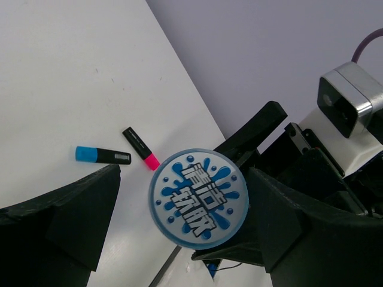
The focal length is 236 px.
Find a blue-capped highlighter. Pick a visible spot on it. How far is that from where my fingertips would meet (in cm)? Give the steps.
Where the fingertips would meet: at (182, 171), depth ≈ 14.9 cm
Blue-capped highlighter: at (103, 155), depth ≈ 42.3 cm
Ahead = object depth − fingertip depth = 42.3 − 14.9 = 27.4 cm
Right of the fingertips ≈ -15.3 cm
Down from the fingertips ≈ 0.0 cm
Total distance = √(ahead² + right² + down²) = √(27.4² + (-15.3)² + 0.0²) = 31.4 cm
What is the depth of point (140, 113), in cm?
53.5
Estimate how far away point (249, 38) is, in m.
0.624
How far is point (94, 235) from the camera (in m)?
0.114
